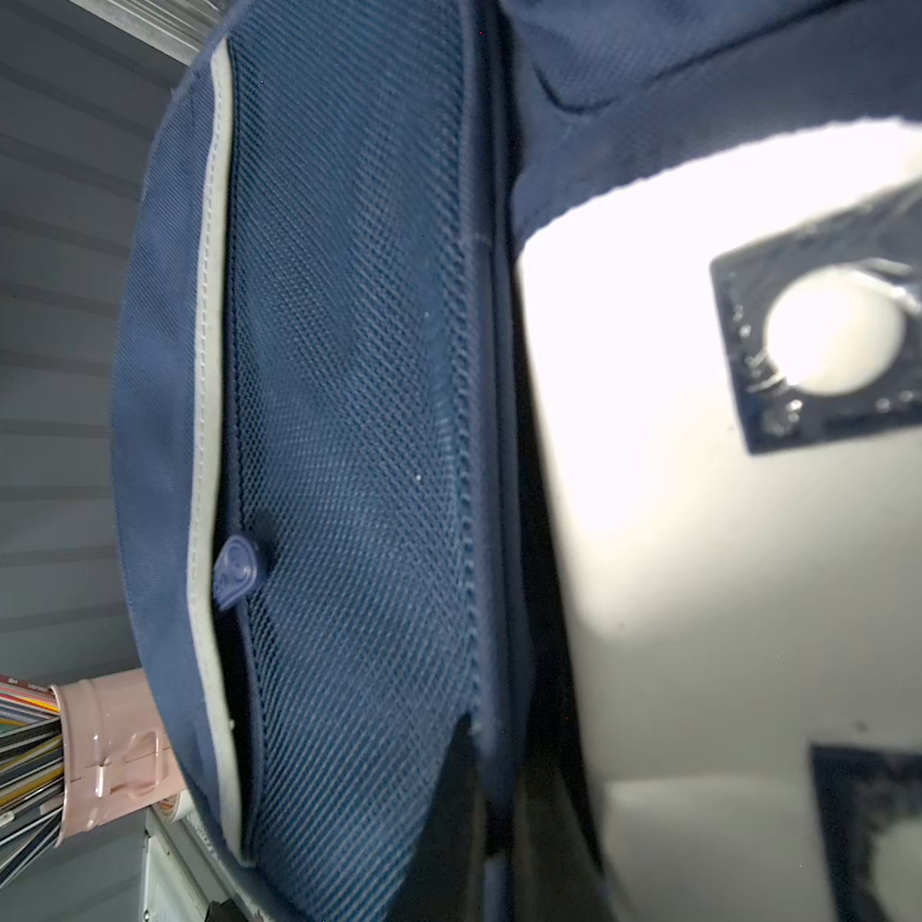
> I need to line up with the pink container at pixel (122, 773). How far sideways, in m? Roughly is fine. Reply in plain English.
It comes to 0.25 m to the left.
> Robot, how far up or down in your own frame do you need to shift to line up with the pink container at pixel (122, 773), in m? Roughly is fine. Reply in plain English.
I'd say 0.25 m down.
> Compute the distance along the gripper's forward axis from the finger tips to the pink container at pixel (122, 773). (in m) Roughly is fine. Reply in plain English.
0.16 m along the approach axis.
